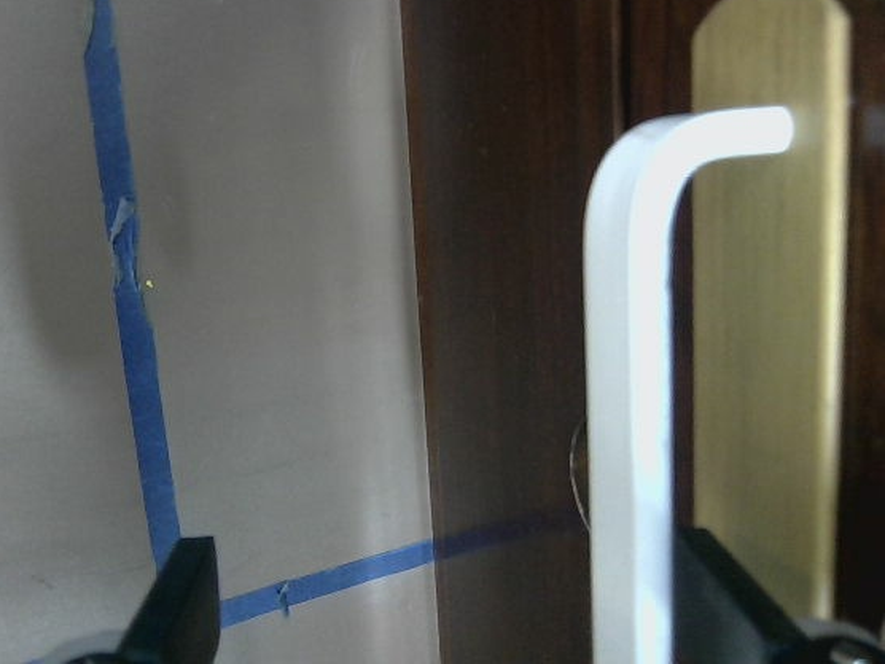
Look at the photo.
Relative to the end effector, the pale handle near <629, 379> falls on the right.
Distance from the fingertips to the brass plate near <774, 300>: 85 mm.
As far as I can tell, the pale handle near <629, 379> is 121 mm from the camera.
